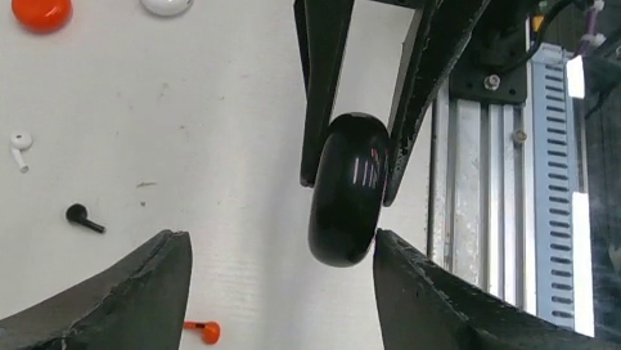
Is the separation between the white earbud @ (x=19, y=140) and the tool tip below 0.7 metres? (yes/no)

Yes

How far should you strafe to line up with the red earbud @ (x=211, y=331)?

Probably 0.051 metres to the left.

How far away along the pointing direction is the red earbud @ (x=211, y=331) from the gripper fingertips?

Around 0.070 metres to go.

